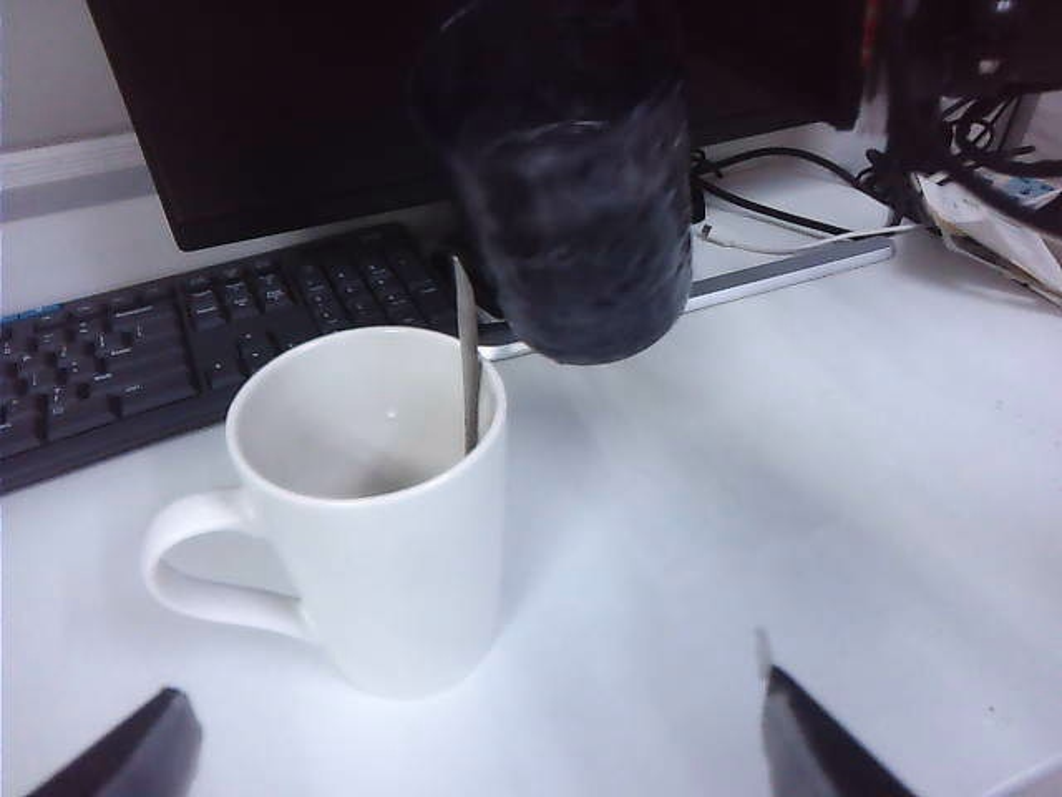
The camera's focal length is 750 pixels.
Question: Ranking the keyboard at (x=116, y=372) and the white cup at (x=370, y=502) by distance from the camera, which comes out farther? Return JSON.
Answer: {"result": "keyboard"}

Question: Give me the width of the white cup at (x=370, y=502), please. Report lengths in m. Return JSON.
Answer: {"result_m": 0.098}

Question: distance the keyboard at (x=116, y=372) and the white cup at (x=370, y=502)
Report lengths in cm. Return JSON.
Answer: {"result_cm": 26.6}

